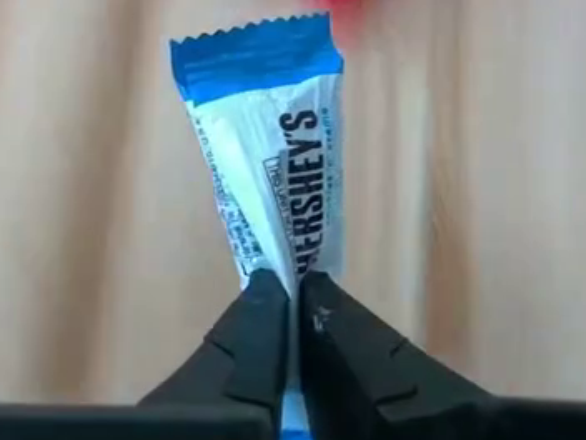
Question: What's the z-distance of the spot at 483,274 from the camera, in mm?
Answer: about 163 millimetres

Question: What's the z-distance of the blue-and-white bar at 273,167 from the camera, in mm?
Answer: about 96 millimetres

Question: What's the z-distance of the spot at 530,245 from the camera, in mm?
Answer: about 167 millimetres

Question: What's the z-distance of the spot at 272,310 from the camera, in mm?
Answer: about 85 millimetres

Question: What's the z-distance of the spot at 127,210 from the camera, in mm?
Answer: about 150 millimetres

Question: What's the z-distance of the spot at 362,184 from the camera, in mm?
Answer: about 162 millimetres

